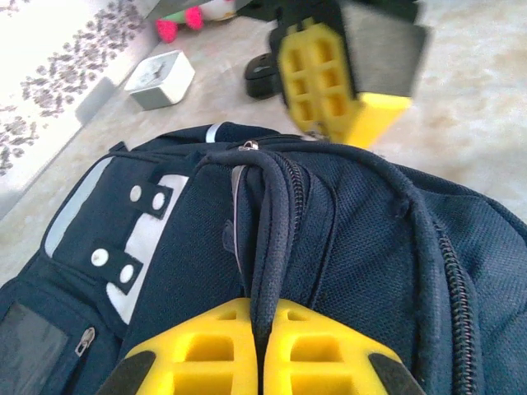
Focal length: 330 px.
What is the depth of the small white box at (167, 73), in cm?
52.3
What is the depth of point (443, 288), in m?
0.09
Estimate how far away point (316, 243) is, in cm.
10.2
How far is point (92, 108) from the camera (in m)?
0.57
